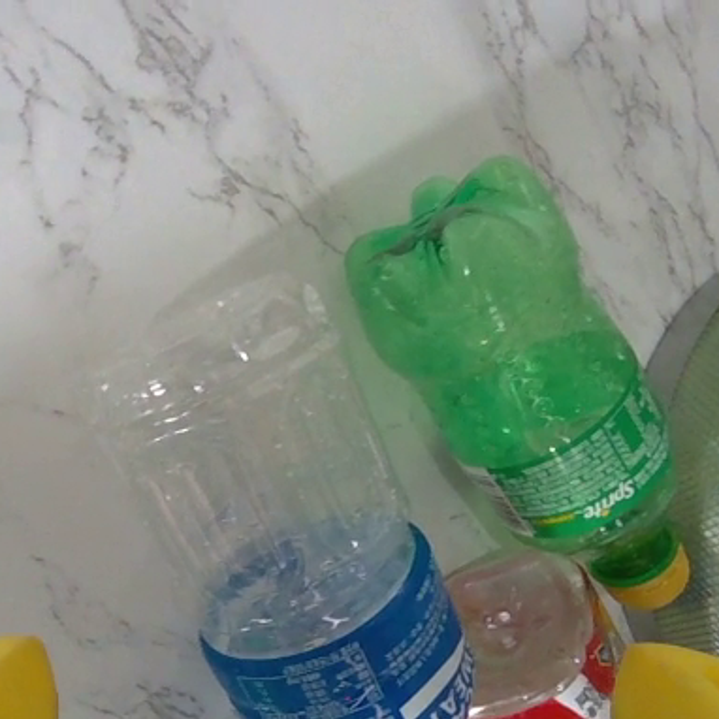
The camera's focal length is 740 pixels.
- What's the grasp width for the green bottle?
- 5.7 centimetres
- I'd like the distance from the camera to the green bottle.
- 18.3 centimetres
